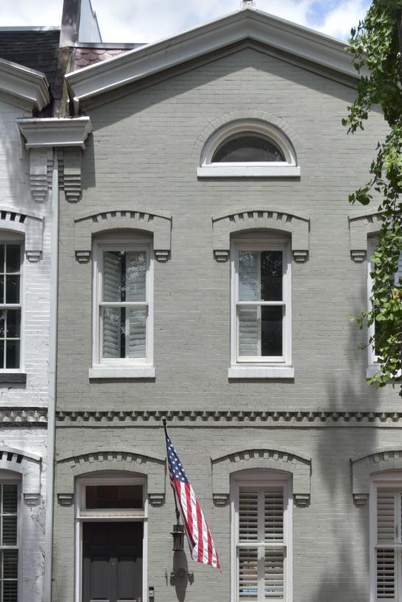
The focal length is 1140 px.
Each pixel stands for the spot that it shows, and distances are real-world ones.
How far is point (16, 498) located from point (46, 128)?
16.9ft

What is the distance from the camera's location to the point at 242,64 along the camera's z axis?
54.6ft

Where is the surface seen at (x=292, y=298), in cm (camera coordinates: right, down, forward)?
(128, -3, 1593)

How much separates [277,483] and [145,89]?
19.3ft

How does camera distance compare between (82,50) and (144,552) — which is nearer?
(144,552)

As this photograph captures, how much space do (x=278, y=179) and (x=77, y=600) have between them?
21.2 feet

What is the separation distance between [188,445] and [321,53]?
582cm

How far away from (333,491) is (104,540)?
3220 millimetres

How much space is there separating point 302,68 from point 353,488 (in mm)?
5998

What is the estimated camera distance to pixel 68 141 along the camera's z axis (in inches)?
637

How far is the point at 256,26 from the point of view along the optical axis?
1651 centimetres

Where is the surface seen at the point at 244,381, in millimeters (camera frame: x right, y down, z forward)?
(598, 1109, 15732)

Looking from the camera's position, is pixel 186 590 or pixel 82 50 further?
pixel 82 50

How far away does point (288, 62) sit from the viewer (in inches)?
652

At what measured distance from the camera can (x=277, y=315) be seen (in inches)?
633

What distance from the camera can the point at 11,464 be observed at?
15550 mm

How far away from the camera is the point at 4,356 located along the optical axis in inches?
632

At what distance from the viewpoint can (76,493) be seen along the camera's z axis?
15589 mm

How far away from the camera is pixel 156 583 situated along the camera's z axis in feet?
50.1

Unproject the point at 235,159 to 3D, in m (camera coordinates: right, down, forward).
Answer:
(0.50, -2.01, 16.55)
